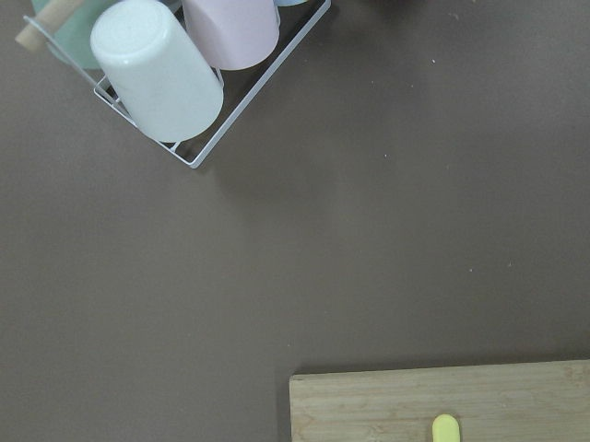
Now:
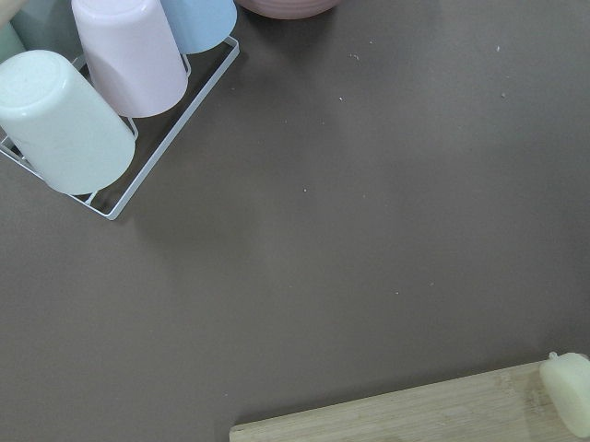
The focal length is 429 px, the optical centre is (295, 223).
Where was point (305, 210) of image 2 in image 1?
[383, 175]
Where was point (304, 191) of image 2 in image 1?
[384, 155]
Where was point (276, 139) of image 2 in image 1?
[360, 100]
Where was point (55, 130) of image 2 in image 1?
[157, 74]
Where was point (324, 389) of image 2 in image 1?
[385, 355]
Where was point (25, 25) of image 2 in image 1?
out of view
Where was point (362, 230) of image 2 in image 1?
[441, 202]
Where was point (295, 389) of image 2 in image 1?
[356, 350]
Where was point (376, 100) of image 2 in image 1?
[471, 65]
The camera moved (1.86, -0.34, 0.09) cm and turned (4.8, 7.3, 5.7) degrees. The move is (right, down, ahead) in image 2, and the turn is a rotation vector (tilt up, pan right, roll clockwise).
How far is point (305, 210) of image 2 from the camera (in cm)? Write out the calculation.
In image 1: (383, 175)
Lens distortion: small
With the camera's turn undone = (383, 175) rotated by (-4.8, -7.3, -5.7) degrees = (324, 206)
Shift in x = 324 - 305 = 19 px
Pixels from centre = 324 - 295 = 29 px
Depth = (focal length × move right - pixels from centre × move ahead) / shift = (429 × 1.86 - 29 × 0.09) / 19 = (797.94 - 2.61) / 19 = 795.33 / 19 = 41.9 cm
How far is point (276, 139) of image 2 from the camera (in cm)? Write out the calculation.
In image 1: (360, 100)
Lens distortion: small
With the camera's turn undone = (360, 100) rotated by (-4.8, -7.3, -5.7) degrees = (294, 136)
Shift in x = 294 - 276 = 18 px
Pixels from centre = 294 - 295 = -1 px
Depth = (focal length × move right - pixels from centre × move ahead) / shift = (429 × 1.86 - (-1) × 0.09) / 18 = (797.94 - (-0.09)) / 18 = 798.03 / 18 = 44.3 cm
